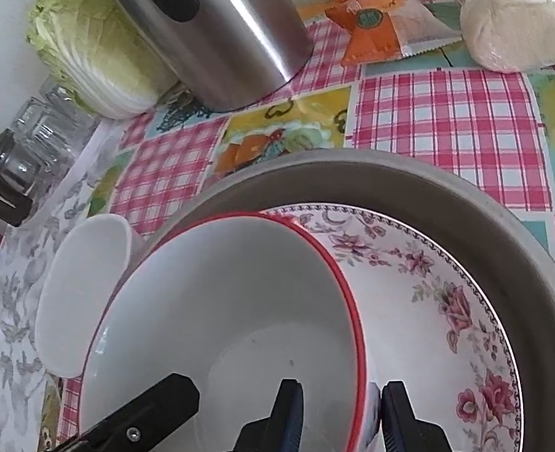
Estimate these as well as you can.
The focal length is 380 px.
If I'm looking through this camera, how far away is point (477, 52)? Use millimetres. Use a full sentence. Point (477, 52) is at a depth of 212 millimetres.
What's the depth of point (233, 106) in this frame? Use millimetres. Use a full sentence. Point (233, 106) sits 333 millimetres from the camera.
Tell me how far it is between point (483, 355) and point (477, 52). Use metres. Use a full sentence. The distance separating point (483, 355) and point (477, 52) is roughly 0.204 metres.
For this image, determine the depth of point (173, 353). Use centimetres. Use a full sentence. In camera coordinates, point (173, 353) has a depth of 15.2 centimetres.
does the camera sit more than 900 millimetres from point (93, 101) Nope.
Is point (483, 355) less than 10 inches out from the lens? Yep.
